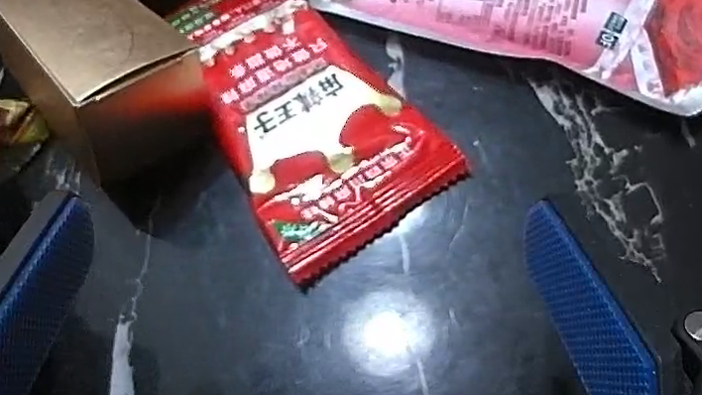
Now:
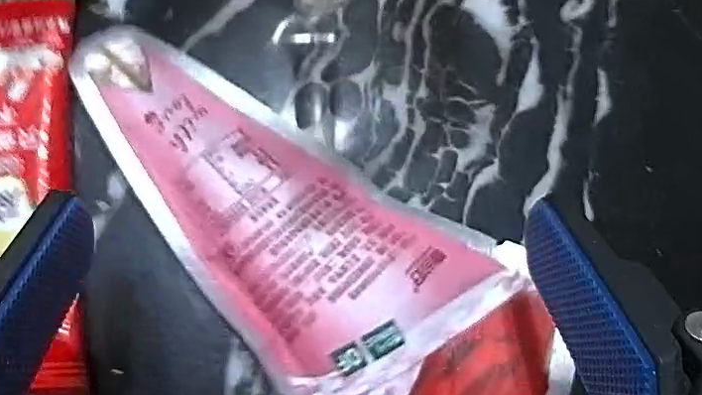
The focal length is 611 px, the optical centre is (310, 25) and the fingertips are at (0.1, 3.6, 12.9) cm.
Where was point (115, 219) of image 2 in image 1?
[407, 67]
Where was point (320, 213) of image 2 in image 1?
out of view
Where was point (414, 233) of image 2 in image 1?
out of view
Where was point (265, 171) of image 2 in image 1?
out of view
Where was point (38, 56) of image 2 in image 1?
[287, 5]
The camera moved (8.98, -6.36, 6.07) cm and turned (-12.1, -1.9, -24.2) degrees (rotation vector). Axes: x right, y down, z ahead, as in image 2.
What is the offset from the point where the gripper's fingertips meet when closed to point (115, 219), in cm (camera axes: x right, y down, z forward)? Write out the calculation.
Same point in image 1: (407, 67)
Lens distortion: large, but it has little effect on this depth
Corrected for the turn = (407, 67) rotated by (12.1, 1.9, 24.2) degrees = (428, -18)
Disparity in x = 428 − 115 = 313 px
Pixels from centre = 428 − 310 = 118 px
Depth = (focal length × move right − pixels from centre × move ahead) ÷ disparity = (611 × 8.98 − 118 × 6.07) ÷ 313 = (5486.78 − 716.26) ÷ 313 = 4770.52 ÷ 313 = 15.2 cm
Right of the camera ≈ -5.2 cm
Down from the camera ≈ 5.2 cm
From the fingertips = (right, down, depth) − fingertips = (-5.2, 5.2, 15.2) − (0.1, 3.6, 12.9) = (-5.3, 1.6, 2.3) cm
Is that point where the fingertips would close? no
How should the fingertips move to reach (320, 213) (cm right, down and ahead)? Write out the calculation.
Same point in image 1: out of view, so can't triangulate
Depth by eye ≈ 13.6 cm
Right of the camera = (x − centre x) × depth ÷ focal length = (320 − 310) × 13.6 ÷ 611 = 0.2 cm
Down from the camera = (y − centre y) × depth ÷ focal length = (213 − 25) × 13.6 ÷ 611 = 4.2 cm
From the fingertips = (right, down, depth) − fingertips = (0.2, 4.2, 13.6) − (0.1, 3.6, 12.9) = (0.1, 0.6, 0.7) cm
Is that point where the fingertips would close? yes
